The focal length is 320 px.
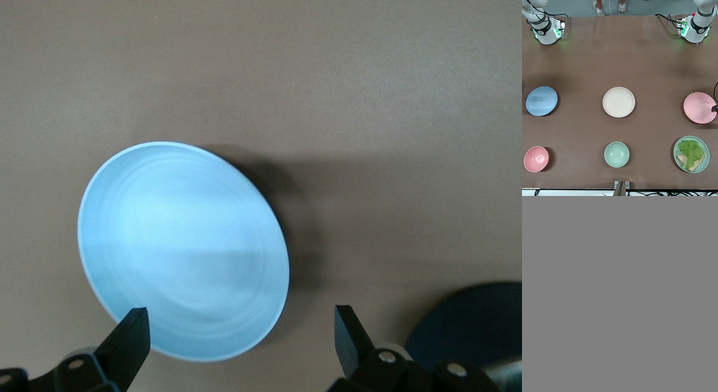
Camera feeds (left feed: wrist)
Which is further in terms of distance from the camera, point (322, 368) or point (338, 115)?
point (322, 368)

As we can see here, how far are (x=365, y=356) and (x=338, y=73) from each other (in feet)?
0.618

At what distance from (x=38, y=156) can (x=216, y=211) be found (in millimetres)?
205

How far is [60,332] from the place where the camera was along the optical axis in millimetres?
352

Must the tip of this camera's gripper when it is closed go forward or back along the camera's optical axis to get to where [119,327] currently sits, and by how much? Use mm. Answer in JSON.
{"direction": "back", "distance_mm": 36}

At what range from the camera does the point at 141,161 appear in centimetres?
27.1

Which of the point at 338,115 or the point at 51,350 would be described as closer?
the point at 338,115

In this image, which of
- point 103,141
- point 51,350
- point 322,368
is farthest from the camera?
point 51,350

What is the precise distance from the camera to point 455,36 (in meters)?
0.202

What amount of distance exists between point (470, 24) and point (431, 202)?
0.386ft

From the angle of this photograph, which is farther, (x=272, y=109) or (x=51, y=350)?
(x=51, y=350)

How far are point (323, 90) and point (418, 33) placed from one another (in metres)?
0.071

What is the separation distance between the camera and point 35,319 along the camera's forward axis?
360mm

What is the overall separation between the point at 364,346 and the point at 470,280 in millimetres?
161

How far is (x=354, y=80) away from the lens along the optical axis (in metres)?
0.226

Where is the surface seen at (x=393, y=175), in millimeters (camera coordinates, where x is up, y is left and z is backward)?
(16, -95, -230)

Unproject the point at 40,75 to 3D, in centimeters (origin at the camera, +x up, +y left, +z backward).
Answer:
(11.9, 21.7, -30.4)

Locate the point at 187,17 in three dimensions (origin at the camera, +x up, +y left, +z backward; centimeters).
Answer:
(14.5, 6.1, -25.3)

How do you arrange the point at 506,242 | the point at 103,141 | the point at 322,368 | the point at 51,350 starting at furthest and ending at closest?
the point at 51,350, the point at 103,141, the point at 322,368, the point at 506,242

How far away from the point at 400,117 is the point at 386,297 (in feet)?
0.452

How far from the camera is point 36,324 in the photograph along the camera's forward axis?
361mm

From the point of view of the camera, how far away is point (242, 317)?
10.98 inches

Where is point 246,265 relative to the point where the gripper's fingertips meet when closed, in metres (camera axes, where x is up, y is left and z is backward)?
(0.001, 0.003, -0.111)

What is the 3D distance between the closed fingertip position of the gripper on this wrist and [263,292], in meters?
0.107

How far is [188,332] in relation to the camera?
0.971ft

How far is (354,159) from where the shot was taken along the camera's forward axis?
23.6 centimetres

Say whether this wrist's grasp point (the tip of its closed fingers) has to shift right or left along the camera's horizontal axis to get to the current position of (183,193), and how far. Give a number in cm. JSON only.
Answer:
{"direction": "left", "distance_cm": 5.9}
